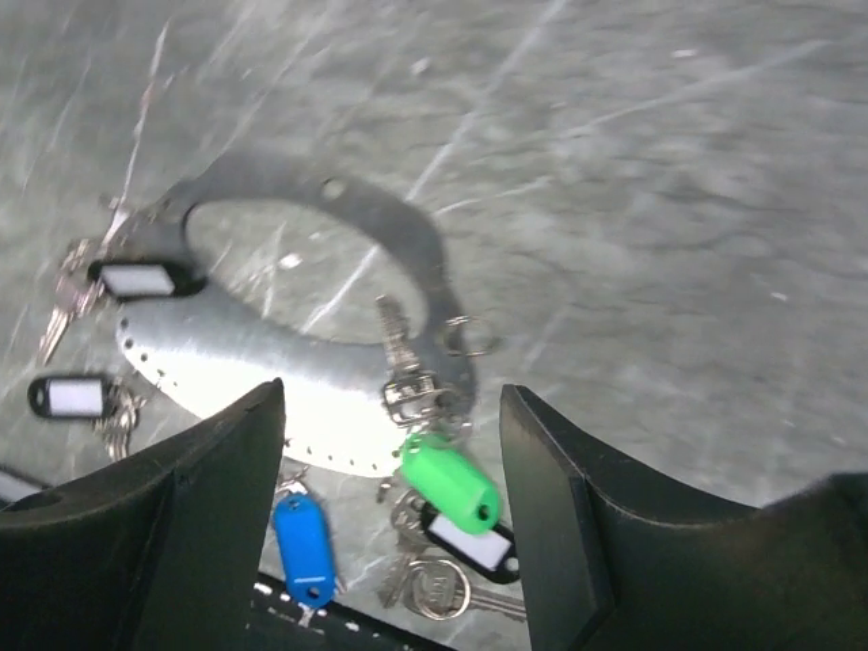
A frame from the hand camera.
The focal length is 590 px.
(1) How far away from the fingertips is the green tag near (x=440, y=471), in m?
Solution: 0.08 m
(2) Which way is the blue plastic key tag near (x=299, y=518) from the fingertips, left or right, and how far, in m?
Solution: Left: 0.04 m
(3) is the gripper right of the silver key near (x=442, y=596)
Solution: No
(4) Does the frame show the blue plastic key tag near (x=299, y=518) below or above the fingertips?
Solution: Below
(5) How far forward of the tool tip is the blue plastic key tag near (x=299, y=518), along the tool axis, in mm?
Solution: 14 mm
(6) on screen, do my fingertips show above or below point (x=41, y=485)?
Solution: Above
